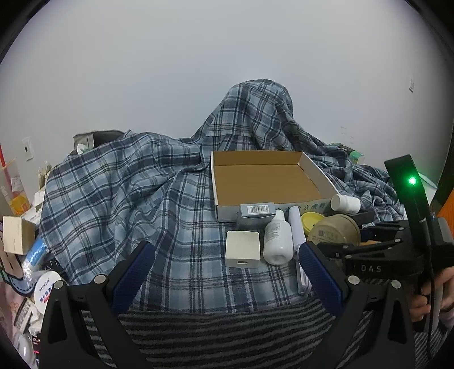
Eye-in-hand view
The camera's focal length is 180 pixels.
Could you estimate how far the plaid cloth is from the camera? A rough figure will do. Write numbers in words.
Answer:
Thirty centimetres.
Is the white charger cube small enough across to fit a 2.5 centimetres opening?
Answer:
No.
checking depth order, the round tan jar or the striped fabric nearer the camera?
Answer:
The striped fabric.
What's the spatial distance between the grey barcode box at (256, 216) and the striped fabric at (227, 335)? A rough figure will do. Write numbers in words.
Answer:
Fifteen centimetres.
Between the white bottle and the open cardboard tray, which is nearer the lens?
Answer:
The white bottle.
